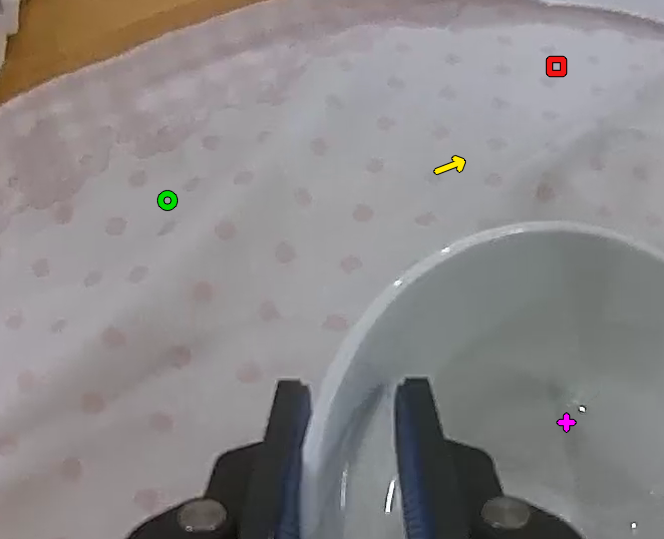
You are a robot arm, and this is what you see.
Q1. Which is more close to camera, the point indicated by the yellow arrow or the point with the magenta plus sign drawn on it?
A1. point with the magenta plus sign drawn on it

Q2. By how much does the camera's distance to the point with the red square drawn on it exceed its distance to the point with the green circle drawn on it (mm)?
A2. 43

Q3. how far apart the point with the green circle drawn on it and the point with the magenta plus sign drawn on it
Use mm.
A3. 150

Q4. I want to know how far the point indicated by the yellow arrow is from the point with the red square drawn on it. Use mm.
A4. 79

